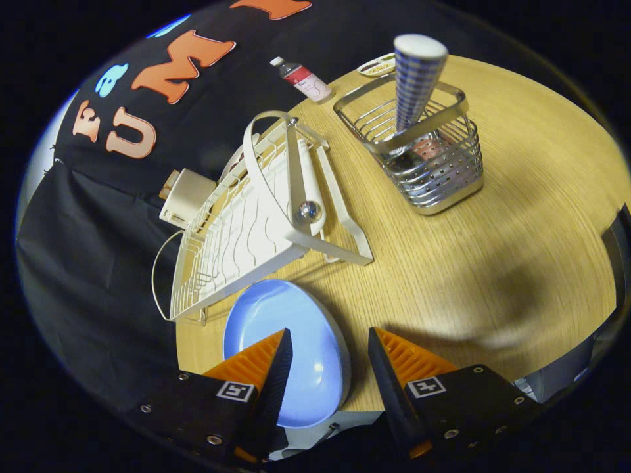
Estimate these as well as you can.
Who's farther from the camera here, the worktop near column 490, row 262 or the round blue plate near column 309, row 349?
The round blue plate
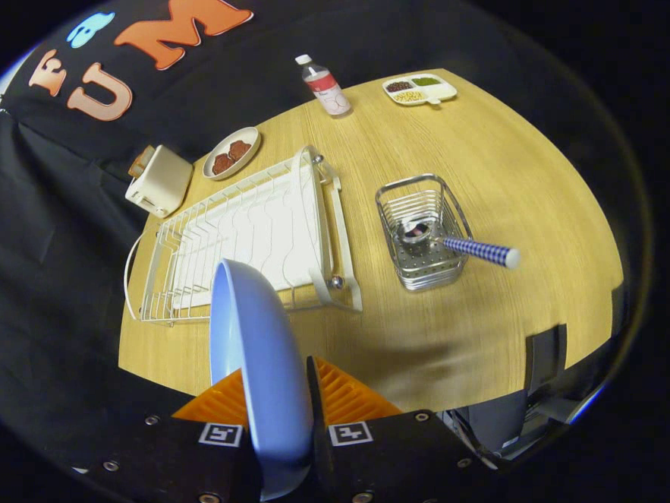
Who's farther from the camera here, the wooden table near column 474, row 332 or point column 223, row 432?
The wooden table near column 474, row 332
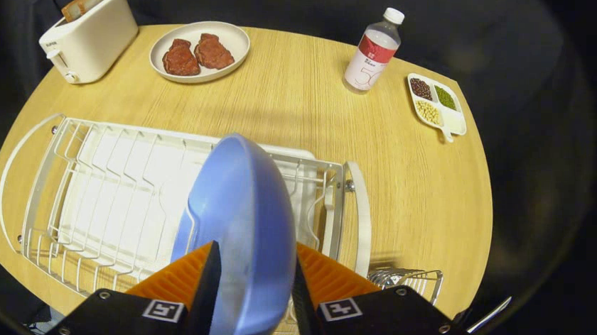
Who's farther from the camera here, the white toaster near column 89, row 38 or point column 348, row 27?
Point column 348, row 27
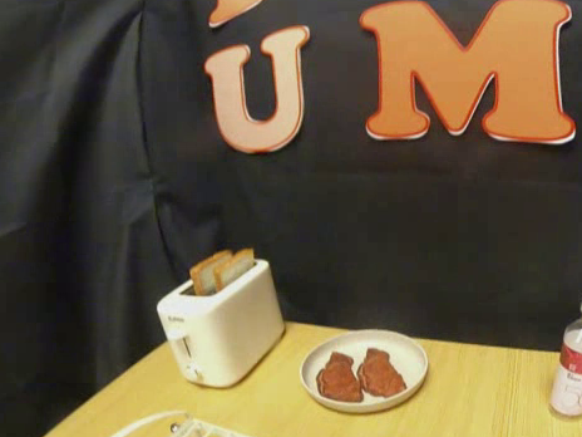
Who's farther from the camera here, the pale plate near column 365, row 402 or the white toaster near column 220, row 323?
The white toaster
